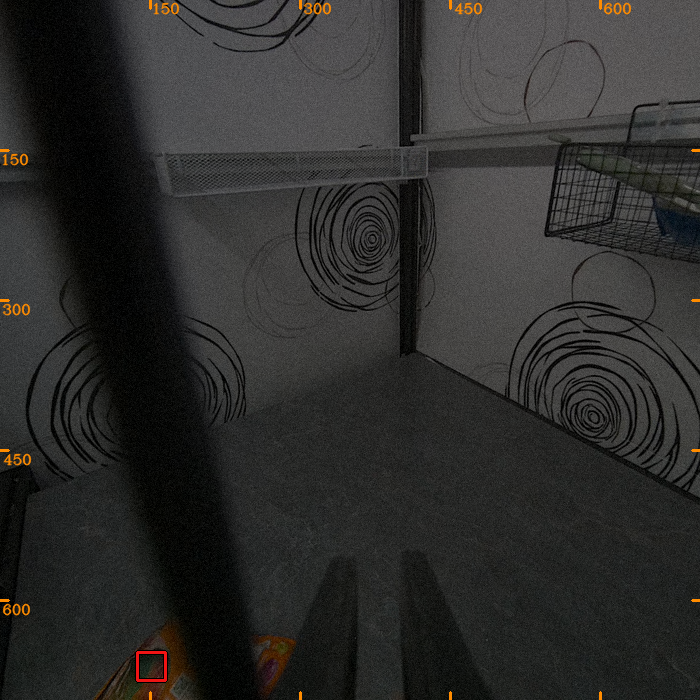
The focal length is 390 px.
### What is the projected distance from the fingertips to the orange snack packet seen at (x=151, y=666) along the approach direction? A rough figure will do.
approximately 108 mm

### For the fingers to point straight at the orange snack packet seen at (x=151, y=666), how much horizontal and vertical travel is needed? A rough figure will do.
left by 173 mm and down by 257 mm

